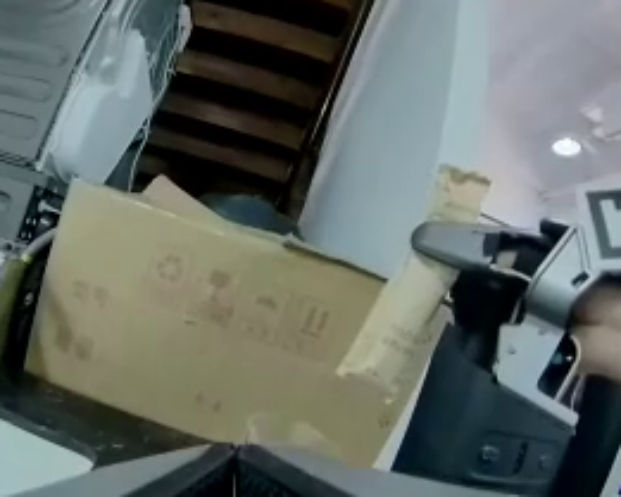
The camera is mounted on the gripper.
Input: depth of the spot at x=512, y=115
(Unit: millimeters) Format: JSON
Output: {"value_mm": 3306}
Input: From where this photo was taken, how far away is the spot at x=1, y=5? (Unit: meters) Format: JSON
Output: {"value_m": 0.615}
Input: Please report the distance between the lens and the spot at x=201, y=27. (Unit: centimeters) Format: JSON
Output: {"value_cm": 163.4}
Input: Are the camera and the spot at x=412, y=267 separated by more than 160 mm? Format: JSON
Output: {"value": true}
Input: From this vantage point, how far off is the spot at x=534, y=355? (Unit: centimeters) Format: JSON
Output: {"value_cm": 22.0}
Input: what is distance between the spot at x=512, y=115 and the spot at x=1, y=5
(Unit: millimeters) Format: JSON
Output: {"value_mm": 3893}
